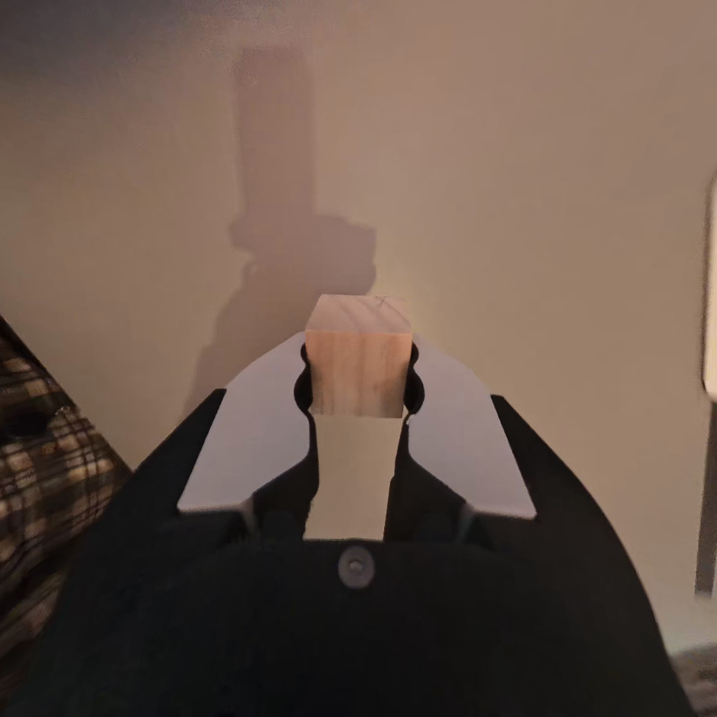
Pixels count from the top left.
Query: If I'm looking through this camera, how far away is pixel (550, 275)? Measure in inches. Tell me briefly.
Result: Estimated at 9.9 inches.
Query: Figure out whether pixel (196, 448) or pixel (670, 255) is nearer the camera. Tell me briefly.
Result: Looks like pixel (196, 448).
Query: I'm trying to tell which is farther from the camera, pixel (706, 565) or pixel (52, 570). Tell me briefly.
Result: The farther one is pixel (706, 565).
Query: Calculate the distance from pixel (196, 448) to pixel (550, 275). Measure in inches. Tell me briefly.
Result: Approximately 11.1 inches.
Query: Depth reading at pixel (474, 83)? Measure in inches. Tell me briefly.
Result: 7.9 inches from the camera.
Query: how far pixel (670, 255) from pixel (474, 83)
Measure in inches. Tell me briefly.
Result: Around 8.3 inches, point to point.
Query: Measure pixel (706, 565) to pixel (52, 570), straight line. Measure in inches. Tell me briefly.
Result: Roughly 31.6 inches in a straight line.
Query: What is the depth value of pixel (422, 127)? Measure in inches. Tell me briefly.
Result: It's 8.2 inches away.
